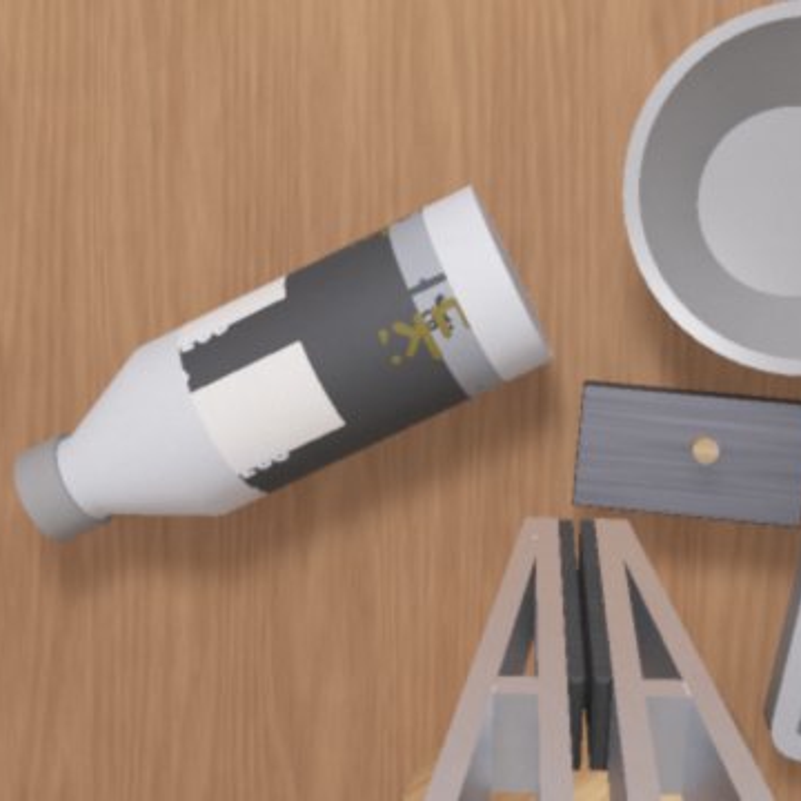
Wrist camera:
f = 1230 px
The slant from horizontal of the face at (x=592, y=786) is 0°.
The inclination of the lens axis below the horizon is 80°.
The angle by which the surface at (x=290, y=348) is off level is 12°.
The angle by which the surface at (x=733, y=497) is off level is 0°.
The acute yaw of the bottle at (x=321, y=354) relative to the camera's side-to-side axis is 26°.
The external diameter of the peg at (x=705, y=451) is 0.3 inches.
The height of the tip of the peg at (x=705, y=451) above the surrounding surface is 0.5 inches.
